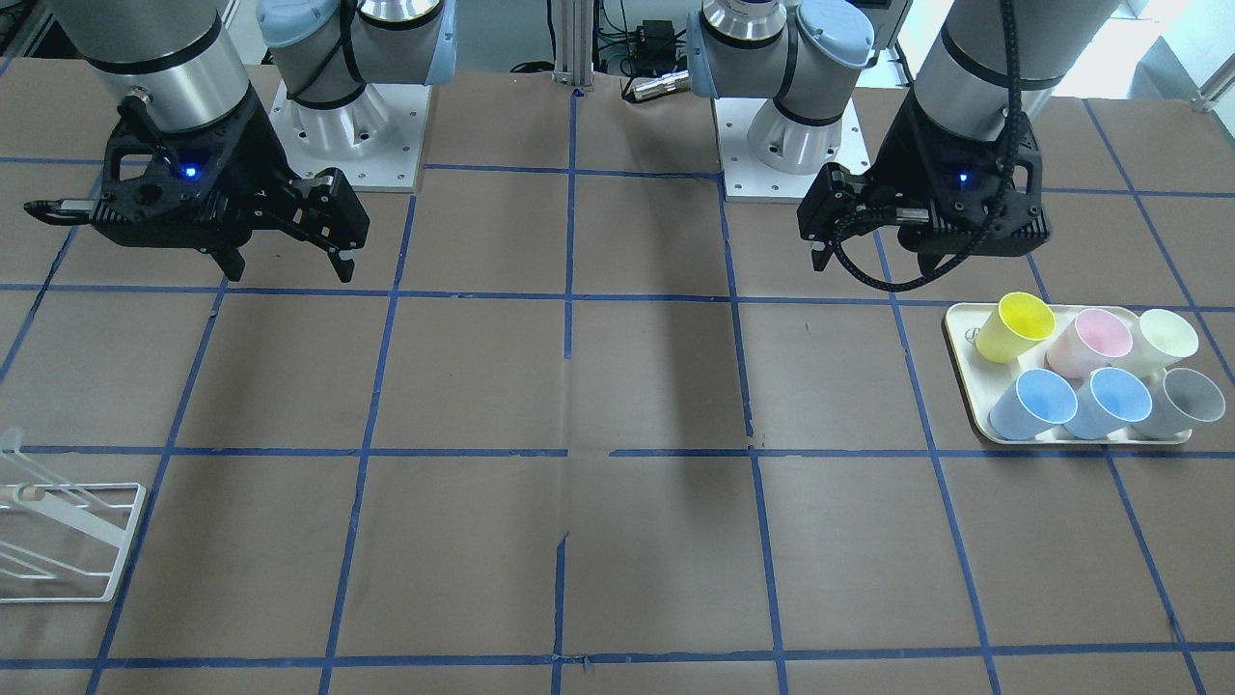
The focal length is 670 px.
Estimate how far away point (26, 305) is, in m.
0.92
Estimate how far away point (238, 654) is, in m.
0.72
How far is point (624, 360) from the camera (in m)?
0.93
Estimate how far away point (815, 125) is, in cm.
103.3
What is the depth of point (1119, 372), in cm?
86.9
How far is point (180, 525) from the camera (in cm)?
78.5
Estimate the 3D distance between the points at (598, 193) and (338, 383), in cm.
48.5
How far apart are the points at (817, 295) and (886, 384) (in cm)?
16.4
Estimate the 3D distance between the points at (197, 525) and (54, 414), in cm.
25.4
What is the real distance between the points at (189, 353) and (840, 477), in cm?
87.2
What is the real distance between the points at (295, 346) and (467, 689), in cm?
49.9
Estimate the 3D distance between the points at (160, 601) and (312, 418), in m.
0.25
